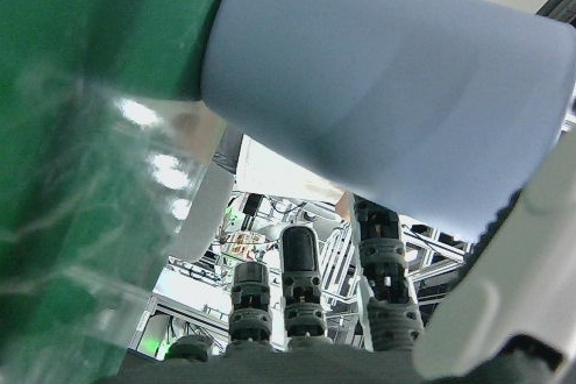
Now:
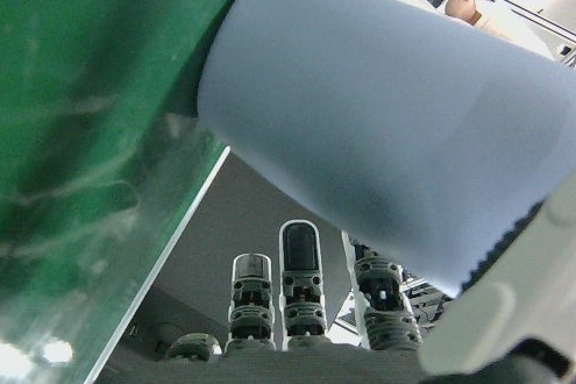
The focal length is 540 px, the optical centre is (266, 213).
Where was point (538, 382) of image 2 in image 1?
on the gripper
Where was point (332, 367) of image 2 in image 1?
on the gripper
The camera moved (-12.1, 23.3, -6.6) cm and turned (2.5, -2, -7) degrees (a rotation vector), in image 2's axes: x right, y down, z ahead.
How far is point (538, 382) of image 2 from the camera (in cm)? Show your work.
In image 1: it moves with the camera, so can't triangulate
Depth by eye ≈ 6.5 cm
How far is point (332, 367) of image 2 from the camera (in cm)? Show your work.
In image 1: it moves with the camera, so can't triangulate
Depth by eye ≈ 8.9 cm
